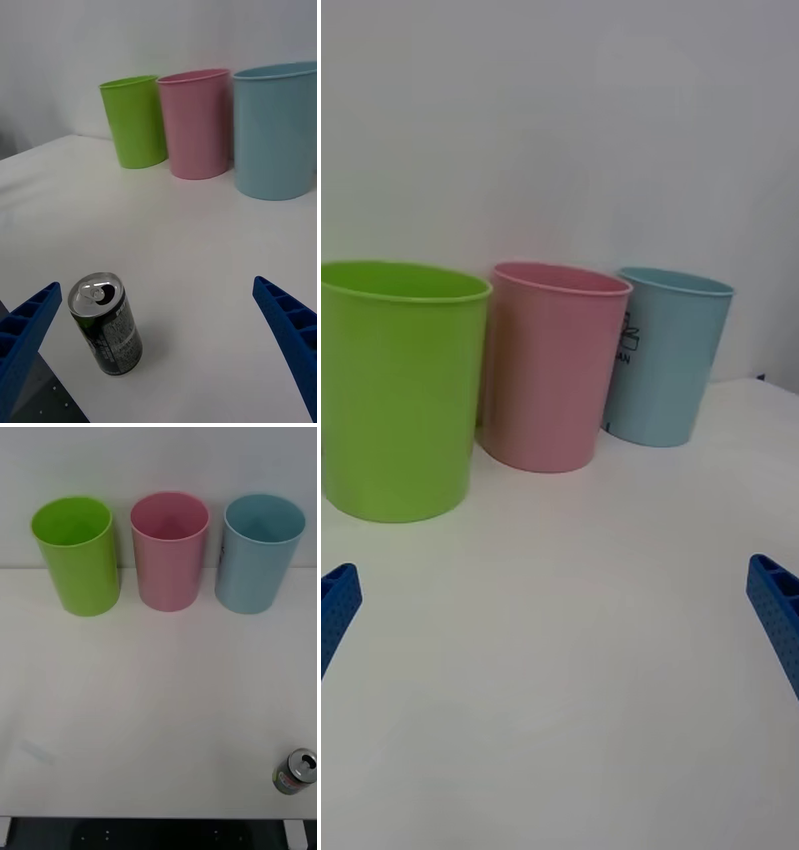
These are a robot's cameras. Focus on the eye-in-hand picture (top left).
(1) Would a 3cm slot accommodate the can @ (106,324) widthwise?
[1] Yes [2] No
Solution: 2
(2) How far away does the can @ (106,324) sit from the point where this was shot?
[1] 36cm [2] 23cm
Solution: 2
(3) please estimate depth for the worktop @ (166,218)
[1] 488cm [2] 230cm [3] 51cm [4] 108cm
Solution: 3
